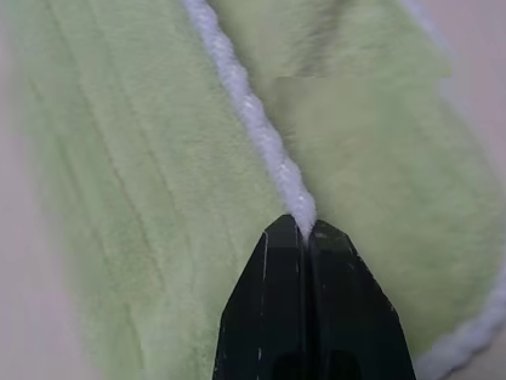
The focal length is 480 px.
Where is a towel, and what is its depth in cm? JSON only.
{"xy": [231, 67], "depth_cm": 15.2}
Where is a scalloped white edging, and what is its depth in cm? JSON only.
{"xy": [455, 349], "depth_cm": 12.7}
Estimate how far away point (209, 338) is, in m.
0.131
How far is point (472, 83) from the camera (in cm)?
17.4
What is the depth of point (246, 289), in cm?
9.7
